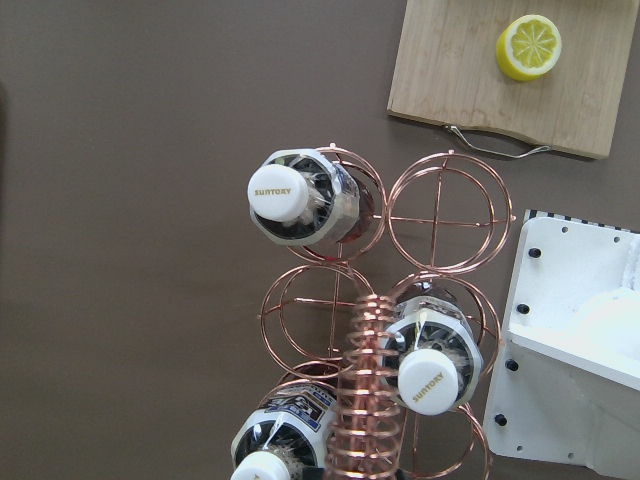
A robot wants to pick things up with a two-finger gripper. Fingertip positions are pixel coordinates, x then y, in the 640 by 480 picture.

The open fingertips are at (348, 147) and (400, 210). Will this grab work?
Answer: No

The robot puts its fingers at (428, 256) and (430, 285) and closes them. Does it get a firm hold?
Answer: Yes

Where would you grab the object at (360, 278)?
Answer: [[406, 156], [407, 198]]

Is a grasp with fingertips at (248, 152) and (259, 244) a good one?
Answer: Yes

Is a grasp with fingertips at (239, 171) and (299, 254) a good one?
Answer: Yes

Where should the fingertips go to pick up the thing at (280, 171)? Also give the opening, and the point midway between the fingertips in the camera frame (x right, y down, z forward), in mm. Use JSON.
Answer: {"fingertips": [[238, 196], [365, 192]], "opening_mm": 86, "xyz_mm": [-12, -32, 315]}

